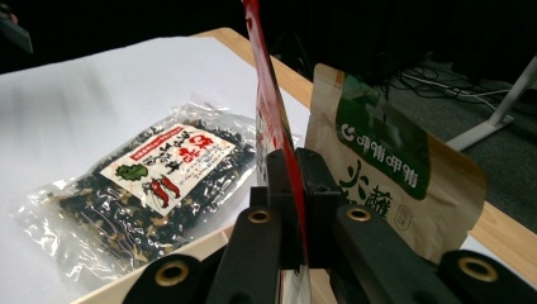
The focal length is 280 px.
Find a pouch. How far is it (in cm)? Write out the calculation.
Position in the image: (386, 171)
Edges: (311, 109), (472, 227)
Span in the image = sqrt((472 - 311)^2 + (227 - 109)^2) = 200 px
Actual span ≈ 12.3 cm
Distance from the camera = focal length * actual span / span in the image = 280 * 12.3 / 200 = 17.2 cm
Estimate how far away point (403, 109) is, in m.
1.54
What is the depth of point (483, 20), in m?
1.57
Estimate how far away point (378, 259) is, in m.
0.06
